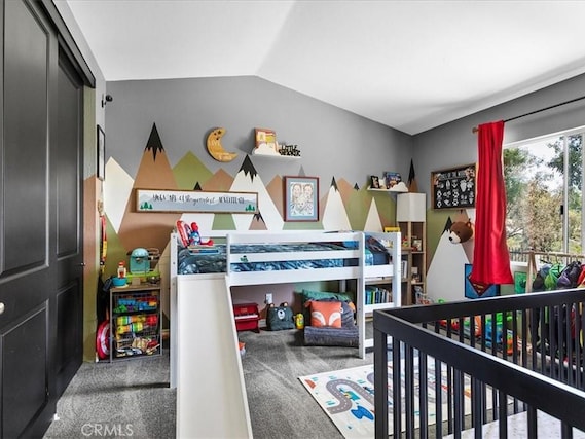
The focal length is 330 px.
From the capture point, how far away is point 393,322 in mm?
994

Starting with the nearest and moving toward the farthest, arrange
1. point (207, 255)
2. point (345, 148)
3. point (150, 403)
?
point (150, 403) < point (207, 255) < point (345, 148)

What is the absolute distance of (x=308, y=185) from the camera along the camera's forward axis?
3.89 m

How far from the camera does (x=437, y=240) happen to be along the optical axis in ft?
13.0

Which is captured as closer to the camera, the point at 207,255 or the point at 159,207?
the point at 207,255

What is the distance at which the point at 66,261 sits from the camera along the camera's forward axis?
220 centimetres

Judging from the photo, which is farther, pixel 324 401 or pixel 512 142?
pixel 512 142

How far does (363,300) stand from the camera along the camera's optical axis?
2917mm

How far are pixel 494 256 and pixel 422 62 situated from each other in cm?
181

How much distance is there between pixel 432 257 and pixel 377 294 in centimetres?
88

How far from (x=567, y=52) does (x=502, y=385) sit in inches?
107

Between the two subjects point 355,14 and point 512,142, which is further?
point 512,142

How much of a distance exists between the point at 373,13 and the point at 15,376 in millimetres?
2879

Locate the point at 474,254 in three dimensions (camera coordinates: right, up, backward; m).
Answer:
(1.75, -0.34, -3.23)

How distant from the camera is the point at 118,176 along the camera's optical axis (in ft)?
10.6

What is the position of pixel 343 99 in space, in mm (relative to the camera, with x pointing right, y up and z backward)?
(582, 1364, -3780)

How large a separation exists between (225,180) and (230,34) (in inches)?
55.4

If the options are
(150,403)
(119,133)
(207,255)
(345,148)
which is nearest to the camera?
(150,403)

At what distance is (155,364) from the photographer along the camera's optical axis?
265cm

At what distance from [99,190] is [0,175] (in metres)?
1.66

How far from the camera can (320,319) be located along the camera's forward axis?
329 cm

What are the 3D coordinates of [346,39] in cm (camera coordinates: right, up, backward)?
(43, 143, -264)

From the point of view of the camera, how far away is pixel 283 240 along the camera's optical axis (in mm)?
2685
